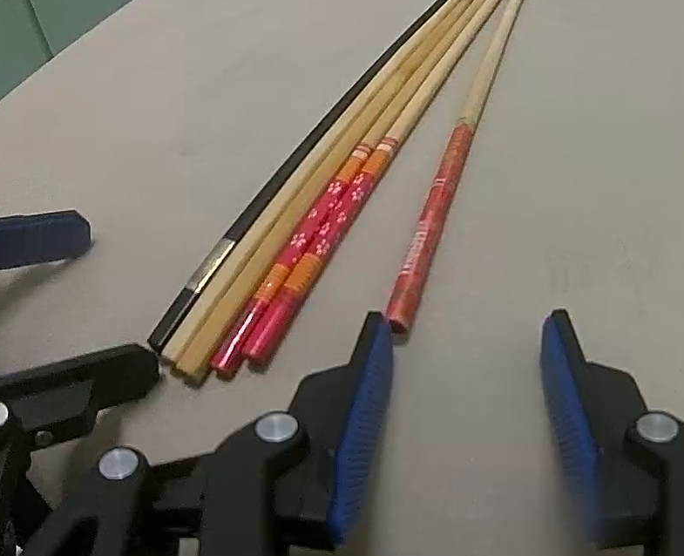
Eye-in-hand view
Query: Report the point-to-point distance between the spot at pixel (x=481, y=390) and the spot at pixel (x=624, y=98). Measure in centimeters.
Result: 13.0
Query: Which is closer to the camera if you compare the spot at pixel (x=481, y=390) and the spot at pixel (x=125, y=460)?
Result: spot at pixel (x=125, y=460)
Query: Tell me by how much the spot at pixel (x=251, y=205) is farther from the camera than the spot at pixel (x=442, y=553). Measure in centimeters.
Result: 7.8
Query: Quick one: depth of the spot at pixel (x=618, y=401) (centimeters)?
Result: 8.0
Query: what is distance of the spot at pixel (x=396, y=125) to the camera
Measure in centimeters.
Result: 18.4
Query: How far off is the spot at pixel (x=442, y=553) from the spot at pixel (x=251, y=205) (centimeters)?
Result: 12.3
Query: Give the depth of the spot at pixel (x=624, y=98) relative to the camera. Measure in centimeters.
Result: 17.3
